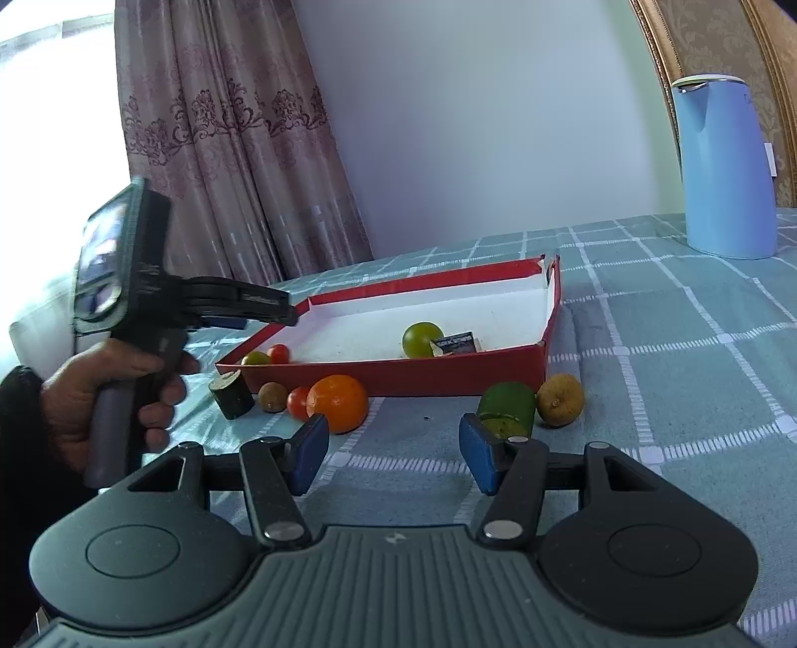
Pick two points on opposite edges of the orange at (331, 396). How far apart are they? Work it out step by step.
Real size: about 4.3 cm
Opposite edges: (314, 384), (363, 420)
Size in pixels = sqrt((363 - 314)^2 + (420 - 384)^2) = 61 px
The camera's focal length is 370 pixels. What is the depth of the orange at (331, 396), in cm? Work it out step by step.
Depth = focal length * real size / size in pixels = 370 * 4.3 / 61 = 26.1 cm
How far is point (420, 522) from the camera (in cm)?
16.0
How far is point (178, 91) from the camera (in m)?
0.86
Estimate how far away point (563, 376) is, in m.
0.19
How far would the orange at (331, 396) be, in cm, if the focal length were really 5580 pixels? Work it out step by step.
Depth = focal length * real size / size in pixels = 5580 * 4.3 / 61 = 393.3 cm
